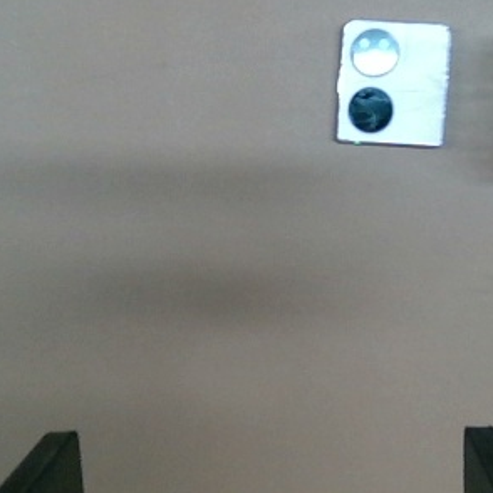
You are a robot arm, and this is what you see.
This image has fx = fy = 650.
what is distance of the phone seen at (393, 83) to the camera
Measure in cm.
46.3

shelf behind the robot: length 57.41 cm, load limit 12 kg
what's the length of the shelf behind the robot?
57.41 cm

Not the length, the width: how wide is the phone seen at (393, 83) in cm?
7.9

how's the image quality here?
it's a bit soft and grainy, with dim, uneven light and faint shadow bands across the surface.

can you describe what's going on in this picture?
a mostly empty, plain brownish surface is seen from a gripper's camera. near the top right there's a pale, roughly rectangular object with two round circles on it, one bright and one dark. dark gripper fingertips poke in at the two bottom corners.

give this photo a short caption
pale rectangle with two circles on a brownish surface

